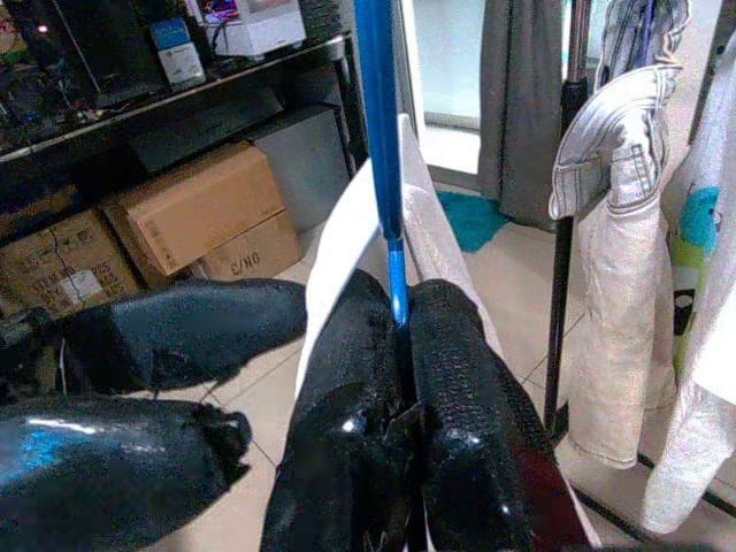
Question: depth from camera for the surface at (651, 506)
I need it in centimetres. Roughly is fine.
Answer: Approximately 61 cm.

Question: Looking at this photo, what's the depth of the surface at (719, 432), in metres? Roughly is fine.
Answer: I'd estimate 0.49 m.

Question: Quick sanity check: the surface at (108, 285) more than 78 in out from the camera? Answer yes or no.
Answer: no

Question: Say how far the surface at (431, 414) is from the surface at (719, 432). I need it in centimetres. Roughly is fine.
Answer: Around 59 cm, point to point.

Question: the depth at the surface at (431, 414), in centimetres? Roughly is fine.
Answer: The camera is 6 cm from the surface at (431, 414).

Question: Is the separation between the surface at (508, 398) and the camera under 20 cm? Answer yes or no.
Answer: yes

